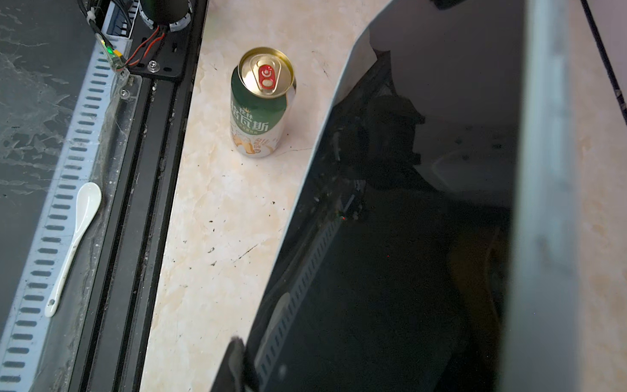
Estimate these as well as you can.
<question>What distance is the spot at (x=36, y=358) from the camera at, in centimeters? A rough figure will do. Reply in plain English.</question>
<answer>The estimated depth of the spot at (x=36, y=358) from the camera is 23 centimetres.</answer>
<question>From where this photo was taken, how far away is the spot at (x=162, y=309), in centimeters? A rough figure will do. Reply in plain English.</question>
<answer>The spot at (x=162, y=309) appears at a camera distance of 28 centimetres.</answer>
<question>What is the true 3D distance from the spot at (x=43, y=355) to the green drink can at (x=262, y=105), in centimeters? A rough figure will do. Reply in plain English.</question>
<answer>The segment joining the spot at (x=43, y=355) and the green drink can at (x=262, y=105) has a length of 30 centimetres.</answer>
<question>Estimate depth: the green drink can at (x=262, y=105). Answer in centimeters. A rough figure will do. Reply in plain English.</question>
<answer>Relative to the camera, the green drink can at (x=262, y=105) sits at a depth of 27 centimetres.</answer>
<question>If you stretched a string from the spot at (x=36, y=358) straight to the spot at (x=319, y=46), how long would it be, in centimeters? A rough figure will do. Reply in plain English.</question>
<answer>The direct distance between the spot at (x=36, y=358) and the spot at (x=319, y=46) works out to 49 centimetres.</answer>
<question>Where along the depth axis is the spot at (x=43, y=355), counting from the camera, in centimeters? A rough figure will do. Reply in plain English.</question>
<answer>The distance from the camera to the spot at (x=43, y=355) comes out to 24 centimetres.</answer>
